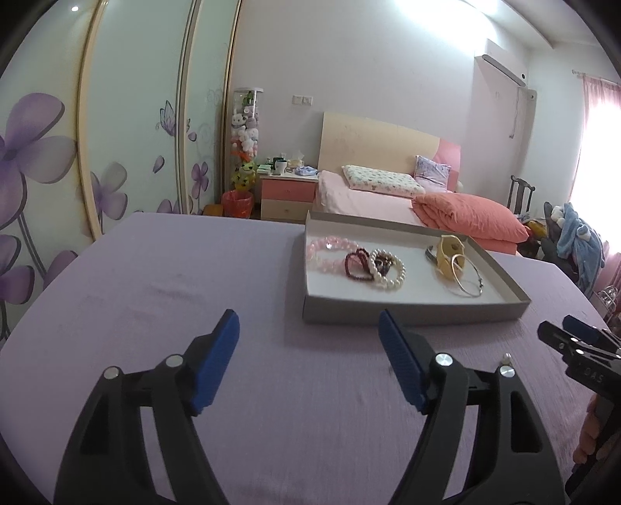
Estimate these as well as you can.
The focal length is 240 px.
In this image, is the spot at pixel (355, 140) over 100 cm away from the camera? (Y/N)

Y.

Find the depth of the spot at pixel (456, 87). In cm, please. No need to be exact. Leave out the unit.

167

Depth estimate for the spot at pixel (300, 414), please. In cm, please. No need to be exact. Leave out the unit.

14

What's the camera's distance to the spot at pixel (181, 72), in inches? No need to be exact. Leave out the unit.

36

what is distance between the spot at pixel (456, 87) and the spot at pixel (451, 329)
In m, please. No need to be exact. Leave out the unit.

2.69

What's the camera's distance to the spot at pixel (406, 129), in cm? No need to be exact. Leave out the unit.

190

